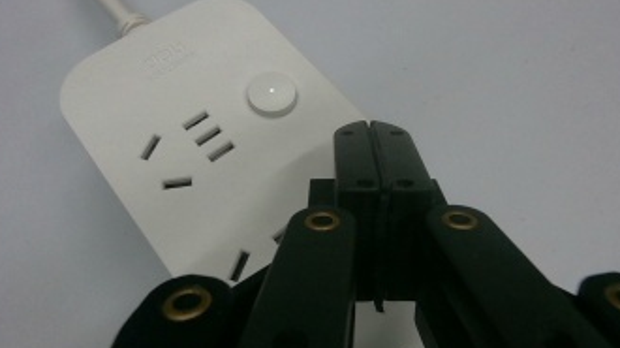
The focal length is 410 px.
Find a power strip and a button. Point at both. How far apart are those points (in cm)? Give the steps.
Power strip: at (205, 113), depth ≈ 11.9 cm
Button: at (271, 94), depth ≈ 12.0 cm
Difference across the image ≈ 2.0 cm
Depth difference = 12.0 − 11.9 = 0.1 cm
Distance = √(difference across the image² + depth difference²) = √(2.0² + 0.1²) = 2.0 cm
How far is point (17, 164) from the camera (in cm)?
14.1
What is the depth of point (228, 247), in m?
0.10
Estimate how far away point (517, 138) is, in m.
0.16
